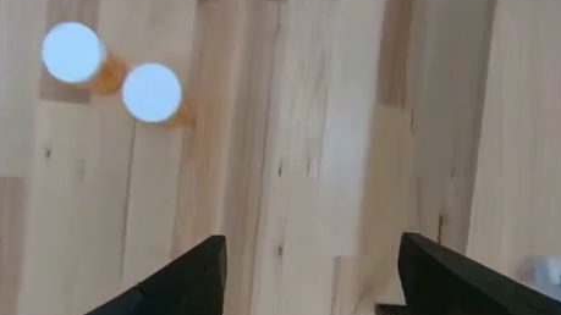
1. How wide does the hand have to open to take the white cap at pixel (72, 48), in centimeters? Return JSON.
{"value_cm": 4.6}
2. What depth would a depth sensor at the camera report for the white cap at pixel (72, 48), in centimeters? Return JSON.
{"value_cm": 29.5}
